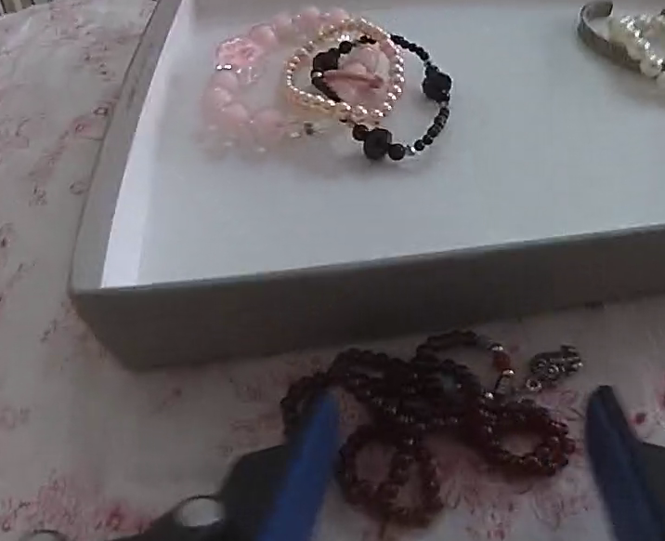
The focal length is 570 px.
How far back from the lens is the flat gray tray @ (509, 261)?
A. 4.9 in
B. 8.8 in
A
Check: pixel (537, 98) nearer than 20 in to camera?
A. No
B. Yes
B
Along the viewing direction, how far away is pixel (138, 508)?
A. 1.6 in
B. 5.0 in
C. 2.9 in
B
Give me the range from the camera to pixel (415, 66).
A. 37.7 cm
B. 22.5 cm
B
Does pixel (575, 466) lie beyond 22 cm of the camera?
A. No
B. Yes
A
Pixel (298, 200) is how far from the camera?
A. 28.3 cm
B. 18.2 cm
B
